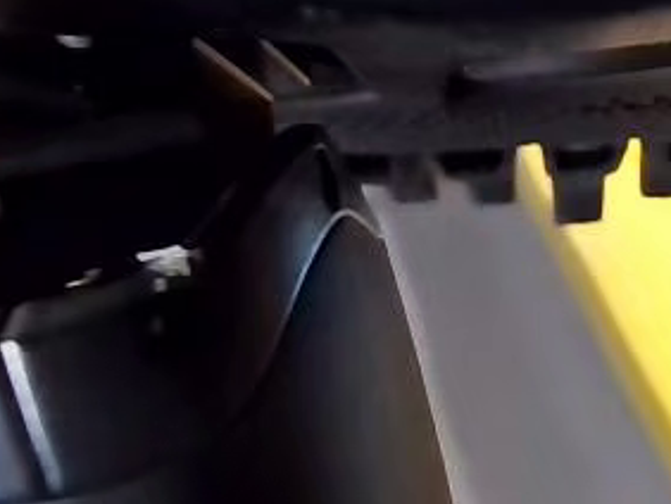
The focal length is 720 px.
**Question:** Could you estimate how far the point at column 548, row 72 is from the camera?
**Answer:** 0.073m

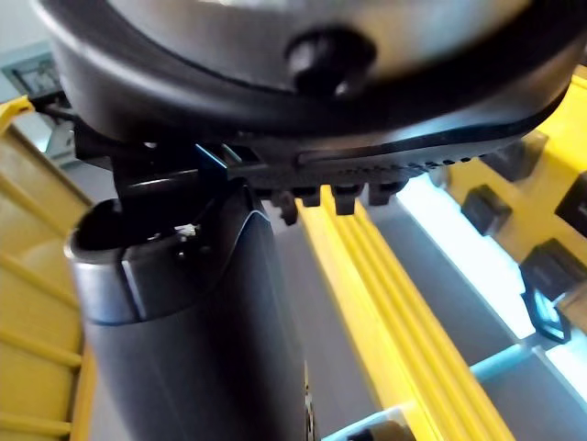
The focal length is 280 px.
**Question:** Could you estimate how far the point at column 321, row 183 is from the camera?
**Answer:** 0.084m

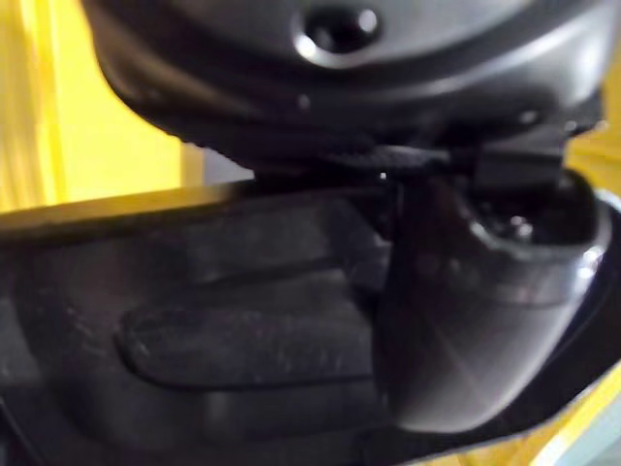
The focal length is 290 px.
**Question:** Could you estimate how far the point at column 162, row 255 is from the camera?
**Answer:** 0.087m

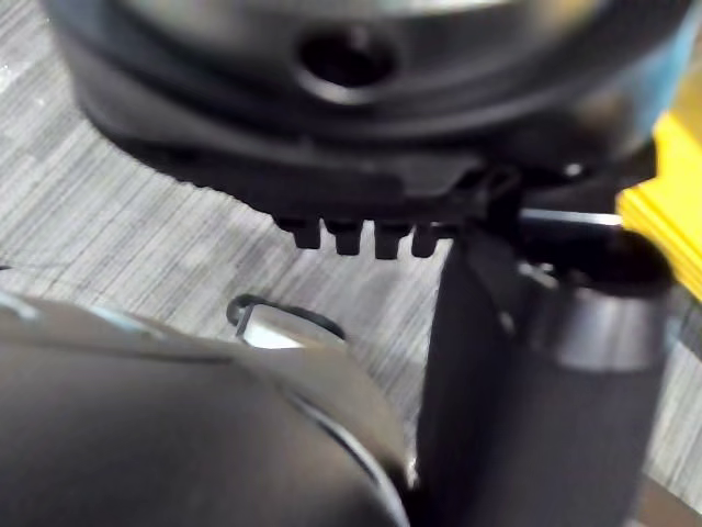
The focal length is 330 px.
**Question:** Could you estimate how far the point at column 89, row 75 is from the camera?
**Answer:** 0.045m

